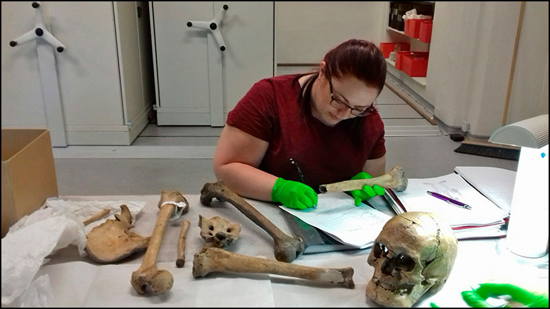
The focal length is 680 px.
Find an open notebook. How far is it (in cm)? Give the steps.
Pixel: (449, 213)
Edges: (389, 191), (506, 218)
Apparent span = sqrt((506 - 389)**2 + (218 - 191)**2) = 120 px
True span ~ 32.0 cm
Depth = focal length * true span / apparent span = 680 * 32.0 / 120 = 181.3 cm
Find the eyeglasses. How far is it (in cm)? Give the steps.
Pixel: (345, 106)
Edges: (331, 94), (370, 114)
Apparent span = sqrt((370 - 331)**2 + (114 - 94)**2) = 44 px
True span ~ 11.9 cm
Depth = focal length * true span / apparent span = 680 * 11.9 / 44 = 183.9 cm
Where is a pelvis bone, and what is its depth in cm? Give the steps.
Pixel: (115, 239)
Edges: (86, 251), (148, 237)
Apparent span = sqrt((148 - 86)**2 + (251 - 237)**2) = 64 px
True span ~ 15.0 cm
Depth = focal length * true span / apparent span = 680 * 15.0 / 64 = 159.4 cm
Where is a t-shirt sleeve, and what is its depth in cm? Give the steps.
Pixel: (256, 112)
Edges: (249, 133), (266, 79)
Apparent span = sqrt((266 - 249)**2 + (133 - 79)**2) = 57 px
True span ~ 16.2 cm
Depth = focal length * true span / apparent span = 680 * 16.2 / 57 = 193.3 cm
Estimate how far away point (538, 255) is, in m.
1.514
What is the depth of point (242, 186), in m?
1.895
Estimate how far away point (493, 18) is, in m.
1.301
